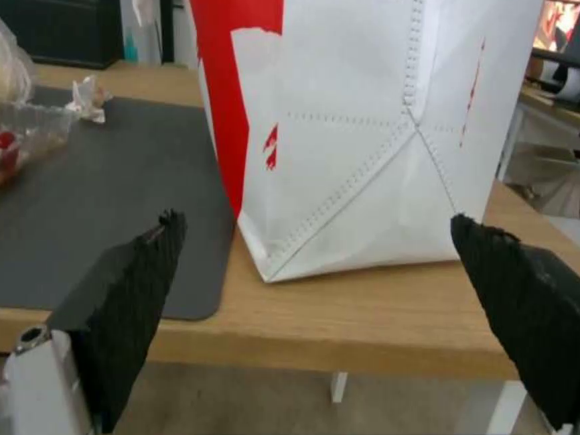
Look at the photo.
The depth of point (x=400, y=423) is 107.7 cm.
The depth of point (x=210, y=64) is 24.1 cm.
When point (x=87, y=206) and point (x=305, y=415) are compared by distance to the camera, the closer is point (x=87, y=206).
Point (x=160, y=412) and point (x=385, y=114) sit about 102.4 cm from each other.
